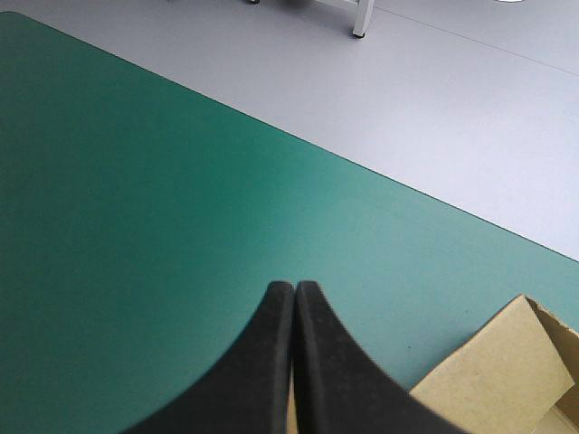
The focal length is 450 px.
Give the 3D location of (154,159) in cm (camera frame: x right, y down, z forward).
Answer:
(-18.9, -5.1, 62.9)

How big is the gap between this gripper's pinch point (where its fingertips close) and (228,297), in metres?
0.418

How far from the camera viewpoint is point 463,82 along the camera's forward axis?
1.129 metres

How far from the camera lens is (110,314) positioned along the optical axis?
504mm

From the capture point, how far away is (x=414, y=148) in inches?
39.26

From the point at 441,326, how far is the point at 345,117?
2.020 ft

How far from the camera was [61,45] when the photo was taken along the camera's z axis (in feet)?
2.447

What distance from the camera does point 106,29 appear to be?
1160 millimetres

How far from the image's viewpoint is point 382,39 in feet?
3.977

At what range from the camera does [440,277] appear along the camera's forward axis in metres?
0.559

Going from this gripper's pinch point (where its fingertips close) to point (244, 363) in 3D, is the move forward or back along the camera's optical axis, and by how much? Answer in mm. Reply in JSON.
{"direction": "back", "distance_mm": 43}

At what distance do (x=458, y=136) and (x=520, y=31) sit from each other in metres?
0.492

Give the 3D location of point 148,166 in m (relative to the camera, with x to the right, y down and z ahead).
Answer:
(-0.194, -0.041, 0.621)

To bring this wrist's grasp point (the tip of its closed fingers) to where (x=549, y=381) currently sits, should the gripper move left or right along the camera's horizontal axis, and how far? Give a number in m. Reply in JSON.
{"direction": "right", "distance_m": 0.251}

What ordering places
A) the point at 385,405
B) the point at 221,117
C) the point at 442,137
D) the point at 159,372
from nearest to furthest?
the point at 385,405
the point at 159,372
the point at 221,117
the point at 442,137

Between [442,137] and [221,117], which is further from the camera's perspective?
[442,137]

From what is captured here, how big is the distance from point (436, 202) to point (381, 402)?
0.587 m

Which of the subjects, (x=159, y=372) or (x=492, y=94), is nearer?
(x=159, y=372)

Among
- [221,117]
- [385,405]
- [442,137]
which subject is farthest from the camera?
[442,137]

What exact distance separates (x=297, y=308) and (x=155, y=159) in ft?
1.855

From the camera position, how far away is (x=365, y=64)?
1.148 m

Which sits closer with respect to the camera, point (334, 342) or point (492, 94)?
point (334, 342)

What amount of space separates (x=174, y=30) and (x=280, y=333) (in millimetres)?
1218

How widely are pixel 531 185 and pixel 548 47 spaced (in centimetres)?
51.7

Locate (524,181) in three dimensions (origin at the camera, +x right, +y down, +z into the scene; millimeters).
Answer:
(503, -32, 962)

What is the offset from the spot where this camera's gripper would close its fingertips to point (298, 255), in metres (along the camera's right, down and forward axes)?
(0.011, 0.043, 0.439)

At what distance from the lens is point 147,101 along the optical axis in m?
0.690
